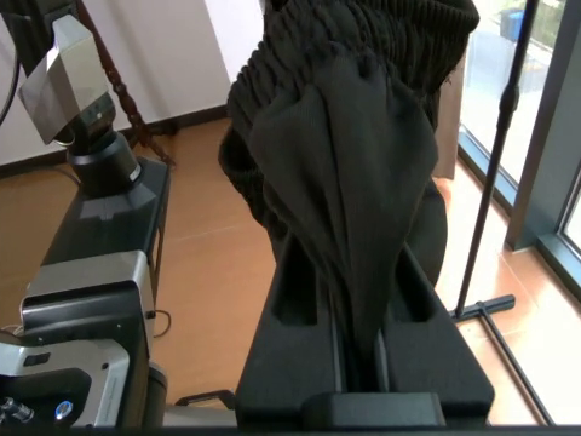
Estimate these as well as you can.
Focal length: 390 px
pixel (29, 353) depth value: 431 millimetres
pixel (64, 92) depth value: 480 millimetres
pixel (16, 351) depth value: 433 millimetres
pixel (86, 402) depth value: 386 millimetres
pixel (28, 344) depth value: 446 millimetres
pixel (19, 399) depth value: 402 millimetres
